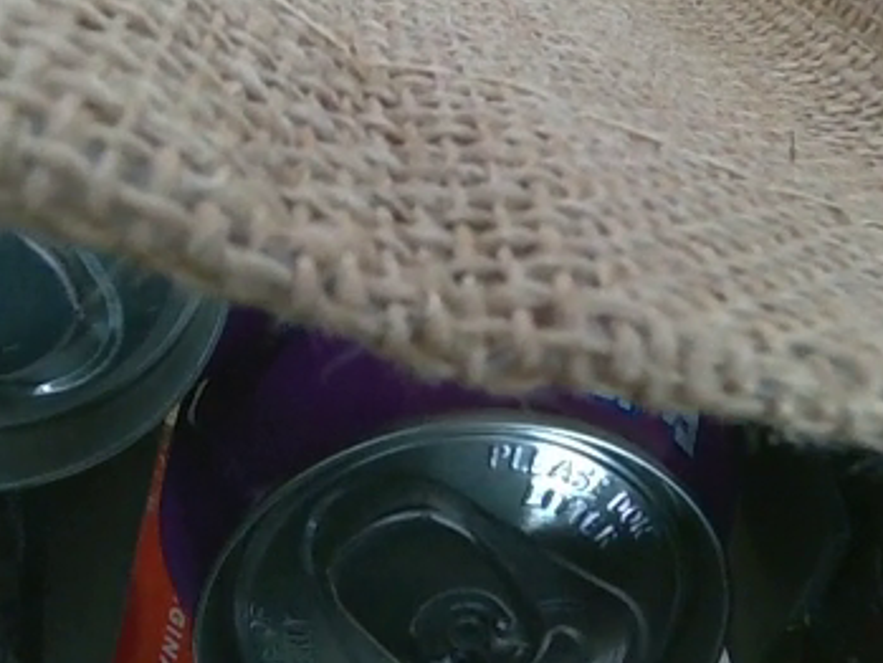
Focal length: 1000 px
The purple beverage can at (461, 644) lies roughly 2.4 in from the fingertips.
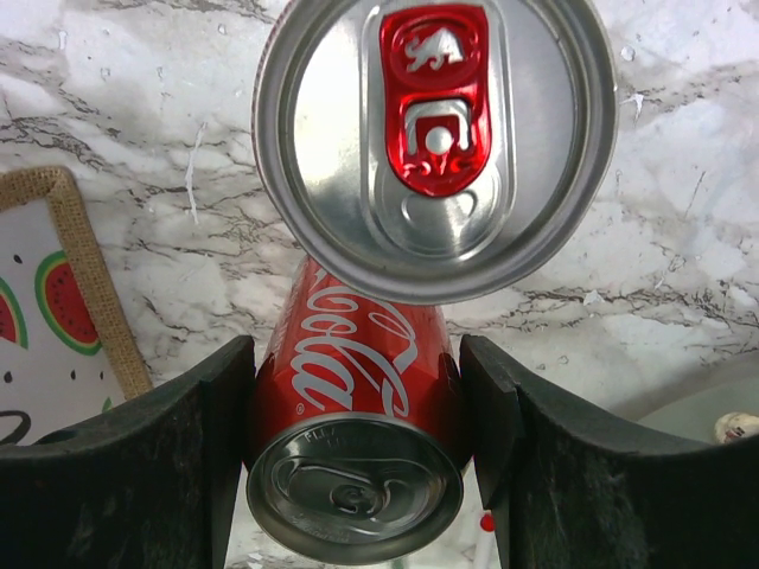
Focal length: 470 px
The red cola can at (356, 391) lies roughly 1.7 in from the fingertips.
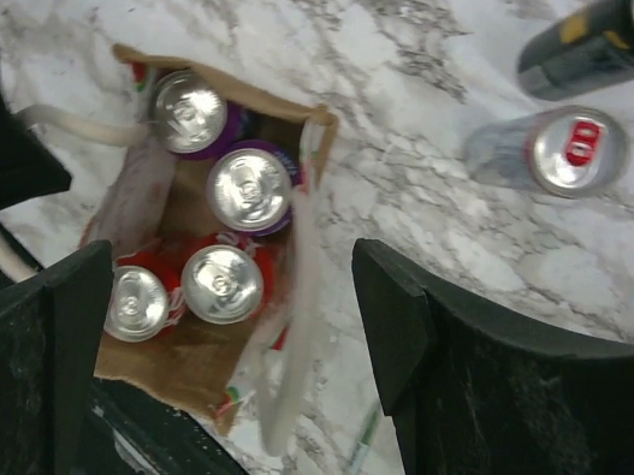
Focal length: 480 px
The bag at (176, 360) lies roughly 9.2 in from the fingertips.
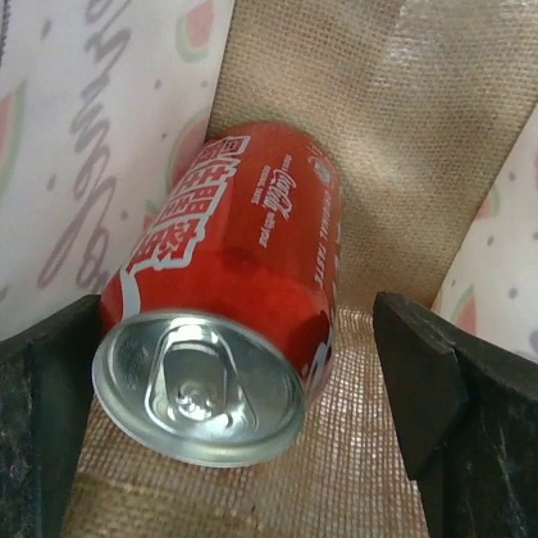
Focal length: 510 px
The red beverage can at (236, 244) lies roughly 1.2 in from the fingertips.
